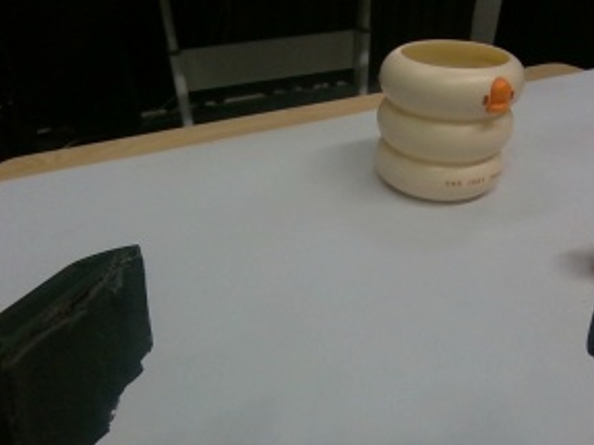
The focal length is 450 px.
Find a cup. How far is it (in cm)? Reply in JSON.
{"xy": [454, 79], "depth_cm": 29.2}
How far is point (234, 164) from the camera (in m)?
0.40
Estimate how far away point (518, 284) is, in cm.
27.5
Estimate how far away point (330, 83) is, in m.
2.09
